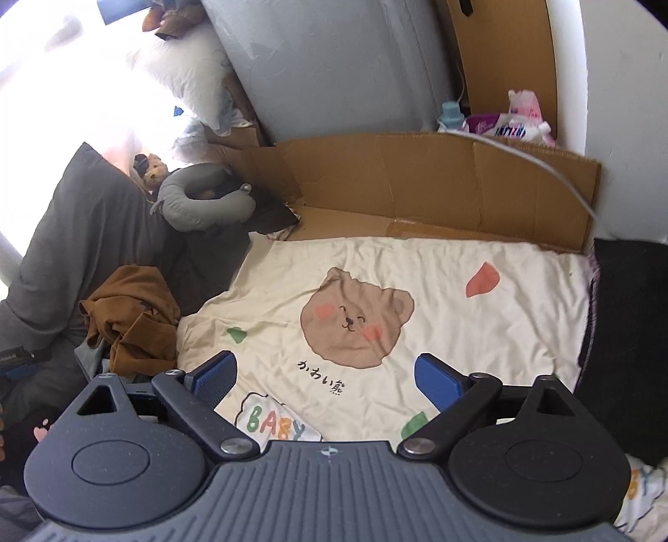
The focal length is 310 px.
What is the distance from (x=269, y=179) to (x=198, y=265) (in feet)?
1.114

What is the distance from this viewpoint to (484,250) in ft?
1.822

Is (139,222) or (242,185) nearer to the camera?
(139,222)

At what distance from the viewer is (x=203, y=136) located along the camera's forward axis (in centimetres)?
77.7

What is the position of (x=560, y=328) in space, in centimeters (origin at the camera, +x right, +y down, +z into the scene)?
(37.4, 7.5, 40.1)

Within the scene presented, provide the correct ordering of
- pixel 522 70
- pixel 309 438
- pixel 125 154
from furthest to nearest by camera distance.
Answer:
pixel 125 154, pixel 522 70, pixel 309 438

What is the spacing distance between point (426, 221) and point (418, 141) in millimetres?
198

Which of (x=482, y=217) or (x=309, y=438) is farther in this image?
(x=482, y=217)

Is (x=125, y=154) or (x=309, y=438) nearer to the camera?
(x=309, y=438)

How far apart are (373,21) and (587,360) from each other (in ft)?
2.159

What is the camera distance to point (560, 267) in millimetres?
452

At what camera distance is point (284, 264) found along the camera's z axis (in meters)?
0.732

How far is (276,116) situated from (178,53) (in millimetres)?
342

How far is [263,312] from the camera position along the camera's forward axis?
65.1cm

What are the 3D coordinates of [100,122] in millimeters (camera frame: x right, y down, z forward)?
(-678, -470, 637)

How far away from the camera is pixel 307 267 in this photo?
0.701 meters

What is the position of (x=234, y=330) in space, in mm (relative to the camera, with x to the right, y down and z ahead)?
(-205, 103, 639)

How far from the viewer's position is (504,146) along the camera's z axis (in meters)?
0.417

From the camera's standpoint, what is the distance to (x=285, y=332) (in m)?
0.604

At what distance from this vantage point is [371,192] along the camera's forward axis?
72.7 cm

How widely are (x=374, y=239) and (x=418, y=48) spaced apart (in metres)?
0.444

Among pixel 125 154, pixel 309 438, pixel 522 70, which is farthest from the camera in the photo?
pixel 125 154

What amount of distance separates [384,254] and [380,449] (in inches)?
23.94
